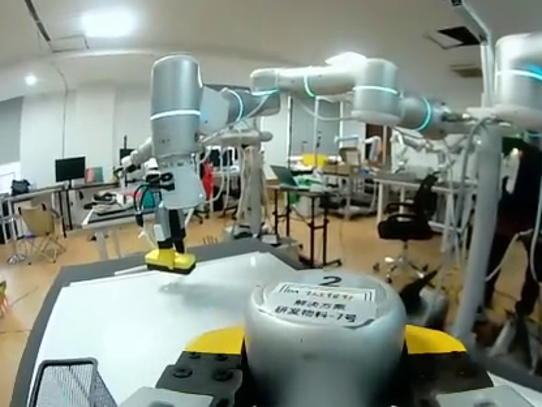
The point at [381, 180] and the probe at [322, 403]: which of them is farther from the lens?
The point at [381, 180]

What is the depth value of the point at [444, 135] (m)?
0.844 m

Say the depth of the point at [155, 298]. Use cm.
52.3 cm

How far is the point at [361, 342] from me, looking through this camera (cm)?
6.1 cm

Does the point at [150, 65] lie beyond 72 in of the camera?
Yep

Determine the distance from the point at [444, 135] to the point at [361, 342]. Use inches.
40.7 in

